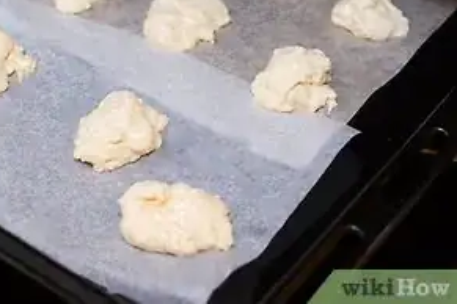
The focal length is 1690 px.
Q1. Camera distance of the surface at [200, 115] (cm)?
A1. Roughly 104 cm

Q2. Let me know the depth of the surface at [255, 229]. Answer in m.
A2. Roughly 0.96 m

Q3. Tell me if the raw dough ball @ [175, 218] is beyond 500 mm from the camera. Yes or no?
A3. Yes

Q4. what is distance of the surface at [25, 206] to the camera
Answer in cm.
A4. Roughly 97 cm

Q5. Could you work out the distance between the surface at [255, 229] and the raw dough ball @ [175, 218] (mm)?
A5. Roughly 46 mm

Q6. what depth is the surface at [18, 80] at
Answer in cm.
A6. Roughly 107 cm

